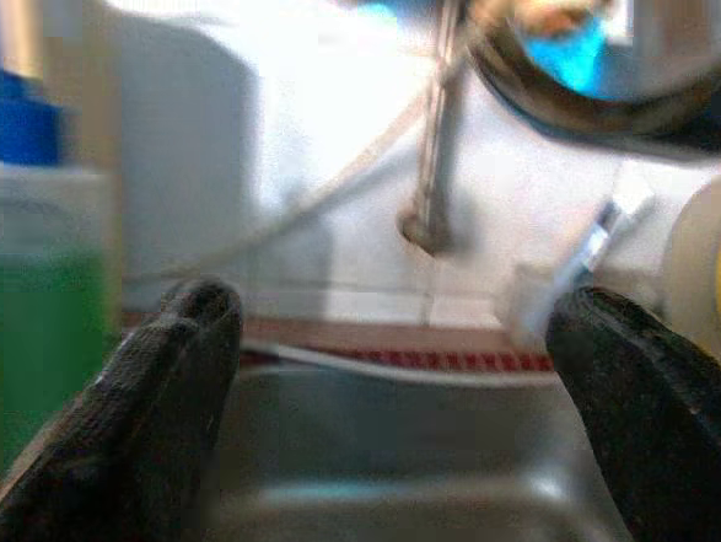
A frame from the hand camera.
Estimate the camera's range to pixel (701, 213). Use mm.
Close to 507 millimeters.

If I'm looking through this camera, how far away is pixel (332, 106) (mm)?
It's about 451 millimeters away.

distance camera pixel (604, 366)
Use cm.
Roughly 8.4 centimeters from the viewpoint.

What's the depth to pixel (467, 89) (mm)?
About 462 millimeters from the camera.

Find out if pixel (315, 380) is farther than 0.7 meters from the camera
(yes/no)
no

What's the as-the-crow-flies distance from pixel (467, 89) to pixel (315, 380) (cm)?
Around 30.3 centimeters.

